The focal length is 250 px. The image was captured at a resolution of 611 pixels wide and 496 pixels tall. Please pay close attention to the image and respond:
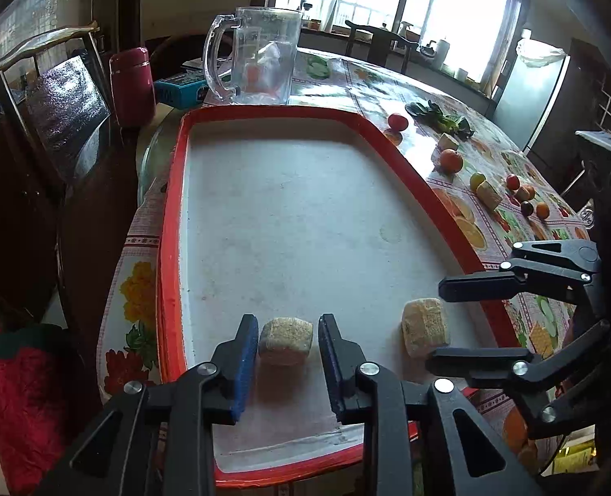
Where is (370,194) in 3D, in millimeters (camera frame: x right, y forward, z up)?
(60, 222, 49)

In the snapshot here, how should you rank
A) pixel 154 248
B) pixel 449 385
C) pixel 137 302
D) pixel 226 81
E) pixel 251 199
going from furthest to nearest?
pixel 226 81
pixel 251 199
pixel 154 248
pixel 137 302
pixel 449 385

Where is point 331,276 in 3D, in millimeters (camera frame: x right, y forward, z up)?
(17, 160, -18)

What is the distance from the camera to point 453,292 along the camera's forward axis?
13.7 cm

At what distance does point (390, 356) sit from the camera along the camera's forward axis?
5.24 inches

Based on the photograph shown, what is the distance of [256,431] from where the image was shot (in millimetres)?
95

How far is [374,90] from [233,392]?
538 millimetres

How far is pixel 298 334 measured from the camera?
0.355ft

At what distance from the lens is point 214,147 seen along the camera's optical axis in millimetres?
223

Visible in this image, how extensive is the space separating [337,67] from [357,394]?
0.55m

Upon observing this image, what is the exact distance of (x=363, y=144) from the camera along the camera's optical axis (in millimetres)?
275

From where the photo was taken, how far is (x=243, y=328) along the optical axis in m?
0.10

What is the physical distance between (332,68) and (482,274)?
481 mm

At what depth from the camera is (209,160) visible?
210 millimetres

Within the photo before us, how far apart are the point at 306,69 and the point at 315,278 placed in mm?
437

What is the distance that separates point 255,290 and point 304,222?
0.07 metres

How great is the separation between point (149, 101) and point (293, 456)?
462 millimetres

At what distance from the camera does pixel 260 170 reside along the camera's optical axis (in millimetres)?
213

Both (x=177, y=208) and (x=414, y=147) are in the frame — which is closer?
(x=177, y=208)

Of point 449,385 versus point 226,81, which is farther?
point 226,81

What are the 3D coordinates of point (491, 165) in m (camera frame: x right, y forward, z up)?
(0.391, 0.398, 0.175)

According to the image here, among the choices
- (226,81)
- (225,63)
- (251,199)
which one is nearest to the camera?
(251,199)

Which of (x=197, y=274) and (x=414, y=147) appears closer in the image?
(x=197, y=274)
